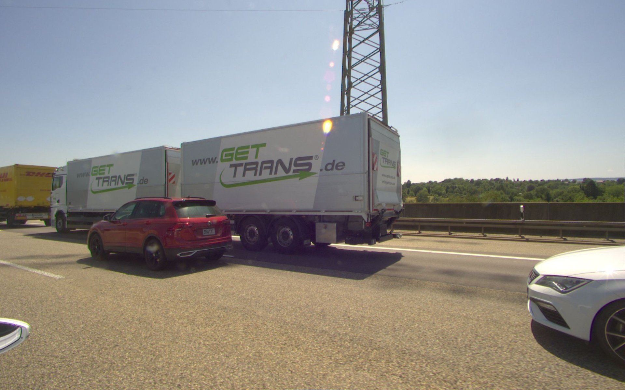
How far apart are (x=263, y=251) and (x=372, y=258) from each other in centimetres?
349

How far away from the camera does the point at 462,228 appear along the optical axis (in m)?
14.9

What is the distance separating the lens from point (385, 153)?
352 inches

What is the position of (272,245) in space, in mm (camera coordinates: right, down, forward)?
(-1441, 1534, 11380)

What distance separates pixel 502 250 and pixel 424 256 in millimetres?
3073

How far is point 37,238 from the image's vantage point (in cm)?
1382

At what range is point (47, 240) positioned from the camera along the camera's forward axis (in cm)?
1320

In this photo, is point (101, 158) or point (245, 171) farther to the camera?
point (101, 158)

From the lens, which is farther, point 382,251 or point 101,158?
point 101,158

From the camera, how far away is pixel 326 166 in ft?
28.2

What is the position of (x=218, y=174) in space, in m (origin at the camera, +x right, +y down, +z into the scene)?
(-3.13, -0.85, 10.64)

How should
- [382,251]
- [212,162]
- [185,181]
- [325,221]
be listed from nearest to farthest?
[325,221]
[382,251]
[212,162]
[185,181]

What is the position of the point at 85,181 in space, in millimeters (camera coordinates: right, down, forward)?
(-11100, -932, 15569)

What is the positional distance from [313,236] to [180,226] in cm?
506

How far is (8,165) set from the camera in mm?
21705

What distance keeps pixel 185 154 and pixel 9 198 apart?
18.7 metres

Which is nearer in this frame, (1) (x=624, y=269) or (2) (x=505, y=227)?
(1) (x=624, y=269)

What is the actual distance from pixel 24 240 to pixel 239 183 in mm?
10381

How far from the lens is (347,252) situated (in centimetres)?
995

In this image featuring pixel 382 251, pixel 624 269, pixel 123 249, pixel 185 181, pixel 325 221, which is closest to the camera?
pixel 624 269

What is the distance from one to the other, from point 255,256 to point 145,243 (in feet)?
9.30

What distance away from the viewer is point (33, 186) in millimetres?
21638

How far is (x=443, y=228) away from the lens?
15.3m
